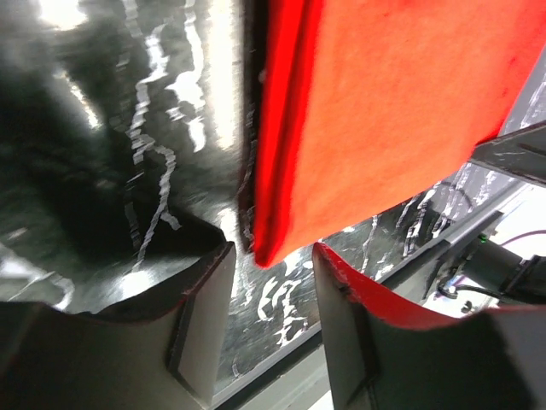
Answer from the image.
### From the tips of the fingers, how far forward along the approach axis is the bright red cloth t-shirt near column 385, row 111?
Along the gripper's pointing direction, the bright red cloth t-shirt near column 385, row 111 lies ahead of the fingertips by 62 mm.

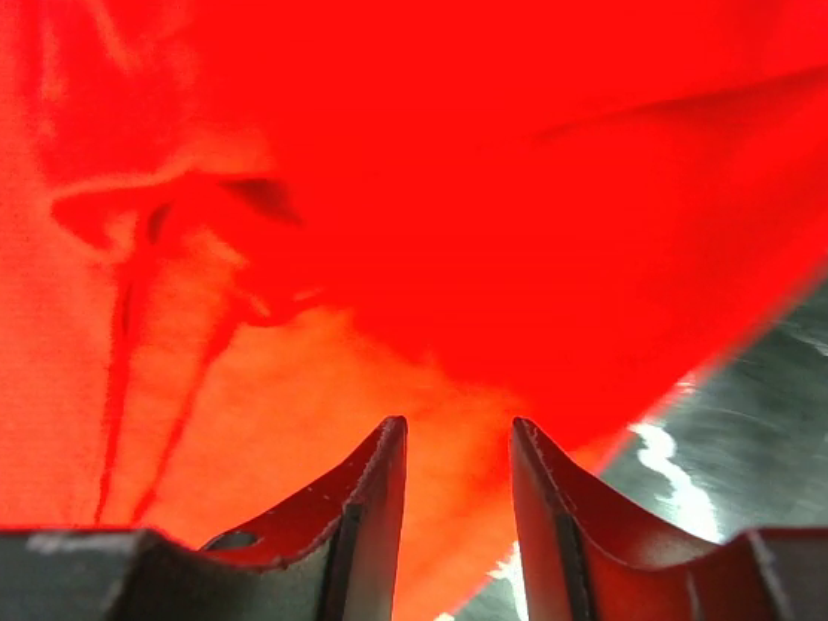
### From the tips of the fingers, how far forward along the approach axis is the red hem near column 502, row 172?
Along the gripper's pointing direction, the red hem near column 502, row 172 lies ahead of the fingertips by 43 mm.

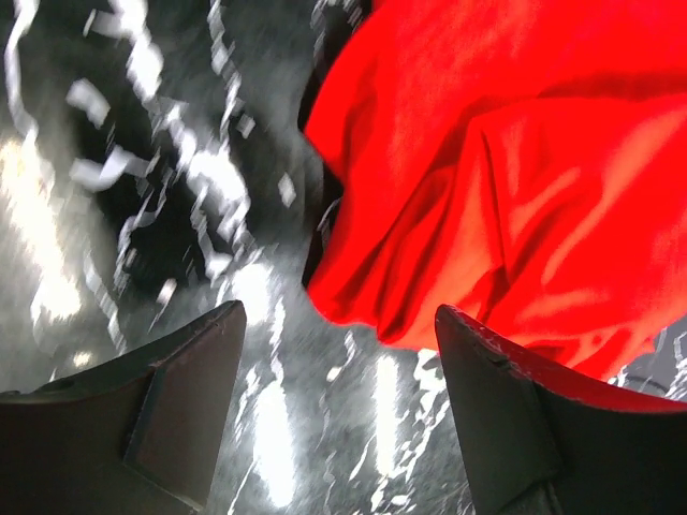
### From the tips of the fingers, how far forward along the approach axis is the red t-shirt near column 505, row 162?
Along the gripper's pointing direction, the red t-shirt near column 505, row 162 lies ahead of the fingertips by 51 mm.

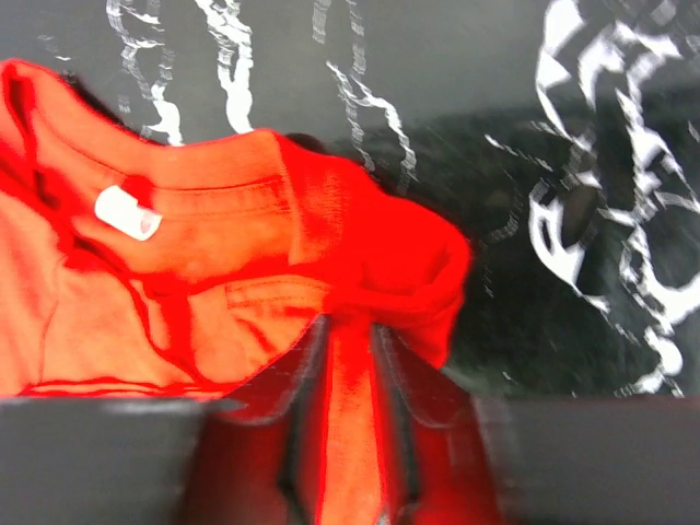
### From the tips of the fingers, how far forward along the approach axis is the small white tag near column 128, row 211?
Along the gripper's pointing direction, the small white tag near column 128, row 211 lies ahead of the fingertips by 43 mm.

